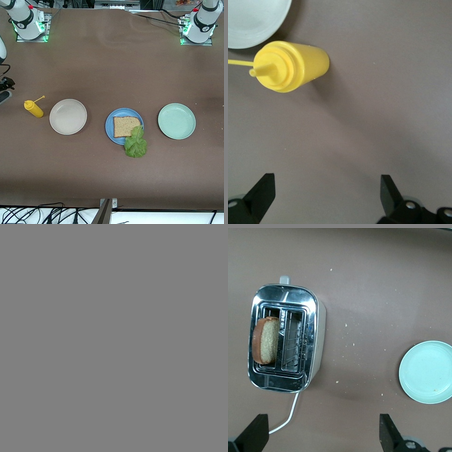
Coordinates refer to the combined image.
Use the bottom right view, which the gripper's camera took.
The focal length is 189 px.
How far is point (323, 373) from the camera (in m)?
0.617
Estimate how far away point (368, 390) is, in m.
0.615
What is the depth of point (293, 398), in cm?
63.0
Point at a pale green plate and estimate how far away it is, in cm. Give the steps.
Pixel: (430, 372)
Edges: (431, 340), (431, 403)
Size in the image = 403 − 340 = 63 px
Actual size ≈ 19.8 cm
Distance = focal length × actual size ÷ size in the image = 189 × 19.8 ÷ 63 = 59.4 cm
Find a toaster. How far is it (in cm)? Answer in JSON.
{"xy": [317, 325], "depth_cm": 42.5}
